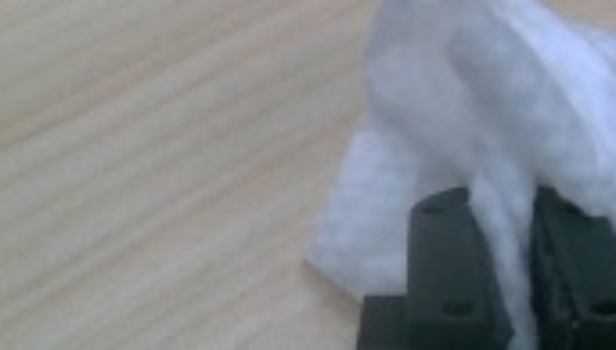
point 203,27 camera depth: 15cm
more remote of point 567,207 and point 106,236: Point 106,236
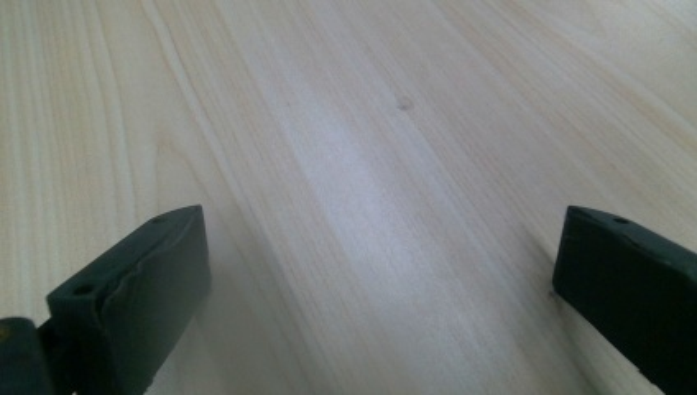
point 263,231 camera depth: 10cm
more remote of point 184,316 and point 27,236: Point 27,236
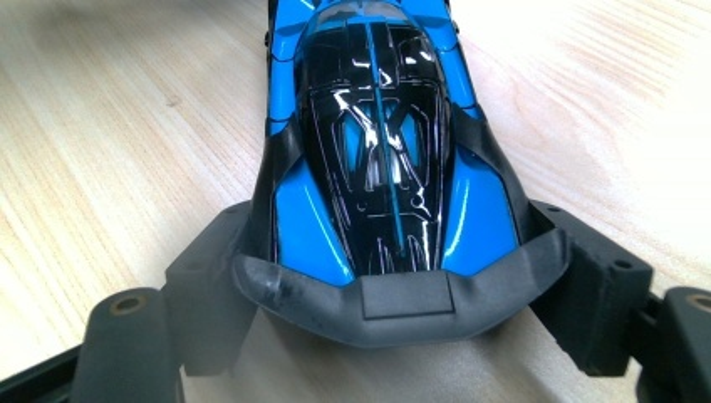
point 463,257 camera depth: 8cm
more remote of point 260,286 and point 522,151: Point 522,151
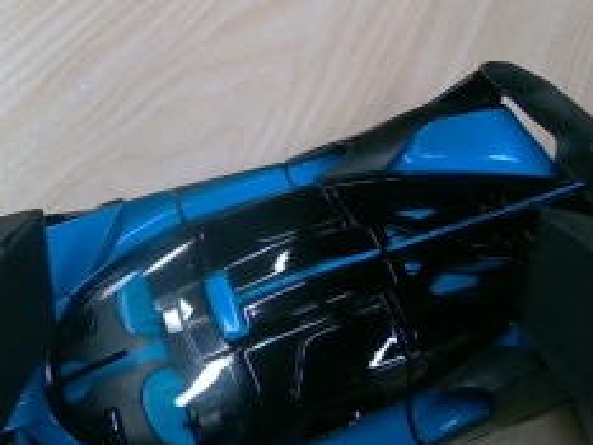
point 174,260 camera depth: 10cm
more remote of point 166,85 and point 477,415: Point 166,85
